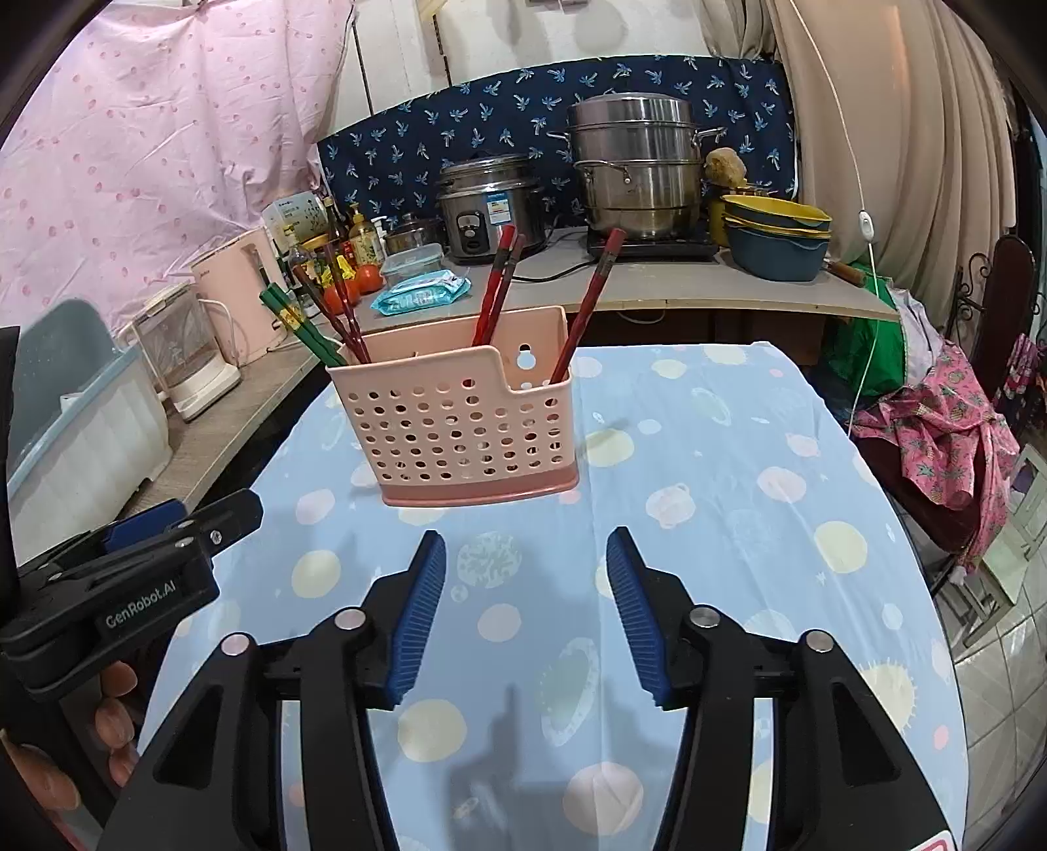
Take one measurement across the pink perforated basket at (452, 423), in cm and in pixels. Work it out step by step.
Physical span ≈ 16.0 cm
Opposite edges: (443, 320), (469, 504)
Span in pixels = √((469 - 443)² + (504 - 320)²) = 186 px
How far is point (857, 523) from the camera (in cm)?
26.1
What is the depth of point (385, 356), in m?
0.333
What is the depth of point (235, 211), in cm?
73.9
